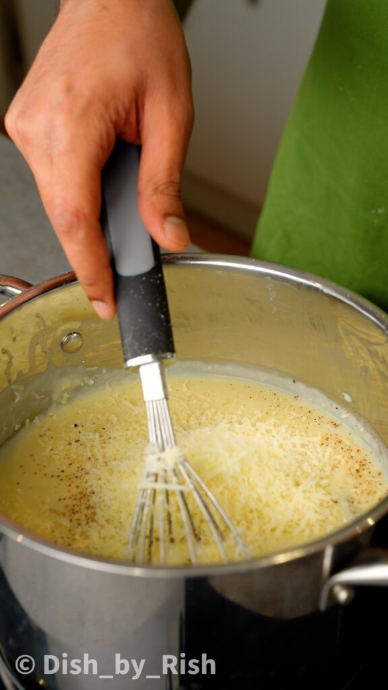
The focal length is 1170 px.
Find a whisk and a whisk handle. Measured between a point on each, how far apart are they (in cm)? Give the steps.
Whisk: pixel (149, 361), depth ≈ 54.0 cm
Whisk handle: pixel (134, 263), depth ≈ 55.5 cm
Difference in the image plane ≈ 4.7 cm
Depth difference = 55.5 - 54.0 = 1.5 cm
Straight-line distance = √(difference in the image plane² + depth difference²) = √(4.7² + 1.5²) = 4.9 cm
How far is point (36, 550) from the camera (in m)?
0.48
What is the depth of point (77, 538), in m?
0.62
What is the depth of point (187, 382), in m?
0.78
